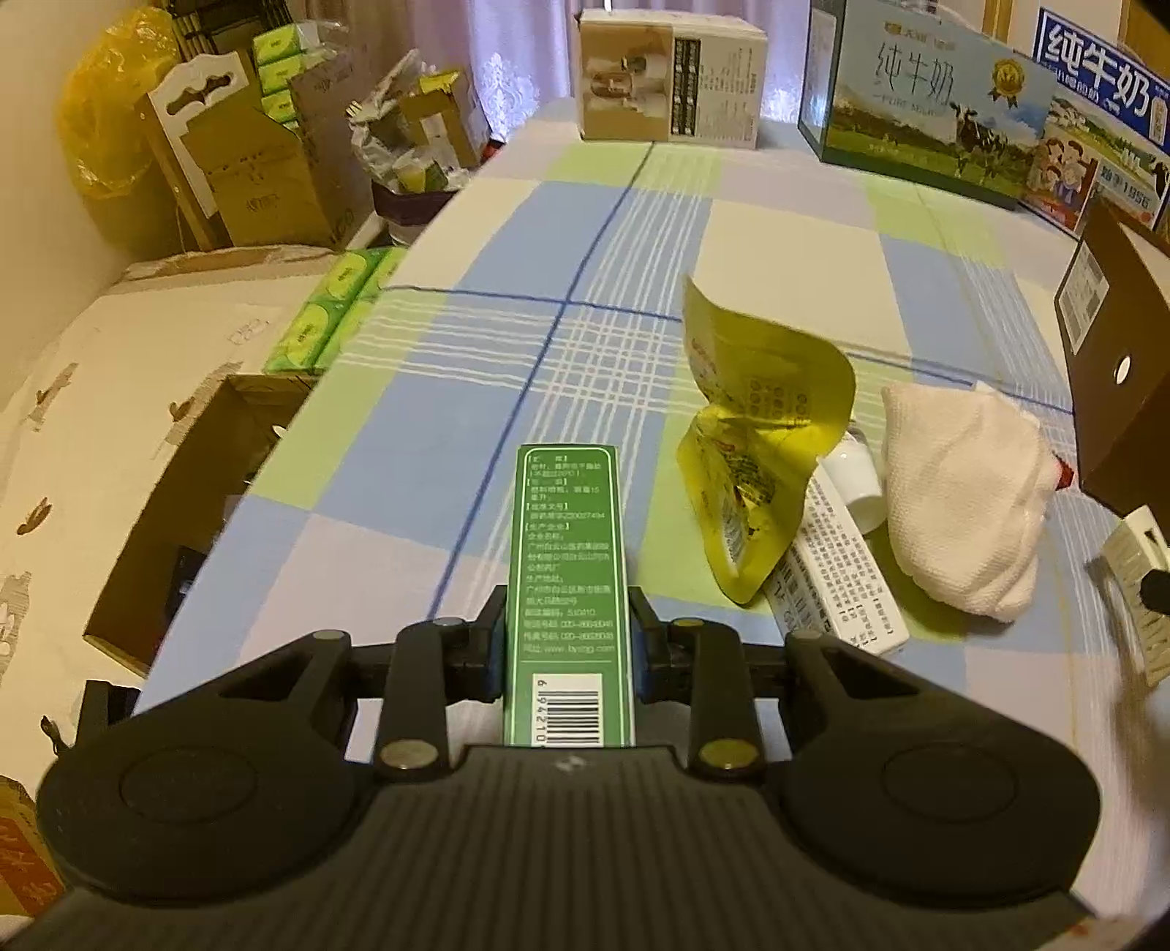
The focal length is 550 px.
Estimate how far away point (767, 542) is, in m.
0.174
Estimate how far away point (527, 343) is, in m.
0.301
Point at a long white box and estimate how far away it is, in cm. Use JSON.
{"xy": [842, 584], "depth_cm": 16.3}
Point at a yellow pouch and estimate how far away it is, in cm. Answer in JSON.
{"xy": [761, 439], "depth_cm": 15.3}
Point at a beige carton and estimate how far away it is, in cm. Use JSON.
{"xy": [666, 74], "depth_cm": 42.1}
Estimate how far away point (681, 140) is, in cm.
48.0
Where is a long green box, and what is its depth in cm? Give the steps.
Location: (570, 526)
Opposite edges: (507, 596), (627, 596)
Size in the image = 627 - 507 = 120 px
Physical size ≈ 2.8 cm
Depth = focal length * physical size / size in the image = 550 * 2.8 / 120 = 12.8 cm
